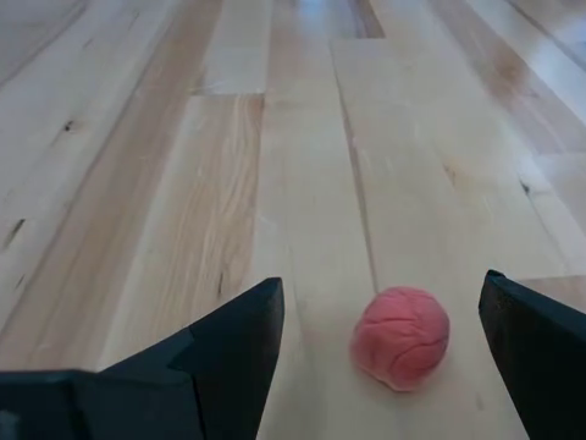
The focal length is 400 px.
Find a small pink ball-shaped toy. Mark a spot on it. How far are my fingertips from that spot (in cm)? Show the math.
Where the fingertips would meet: pixel (380, 293), depth ~ 11.0 cm
Small pink ball-shaped toy: pixel (403, 328), depth ~ 10.8 cm
Forward = object depth - fingertip depth = 10.8 - 11.0 = -0.2 cm
Right of the fingertips ~ 0.6 cm
Down from the fingertips ~ 0.9 cm
Total distance = sqrt(forward**2 + right**2 + down**2) = sqrt((-0.2)**2 + 0.6**2 + 0.9**2) = 1.1 cm
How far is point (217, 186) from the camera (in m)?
0.18
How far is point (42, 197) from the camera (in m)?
0.17
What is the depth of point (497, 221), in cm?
16.5
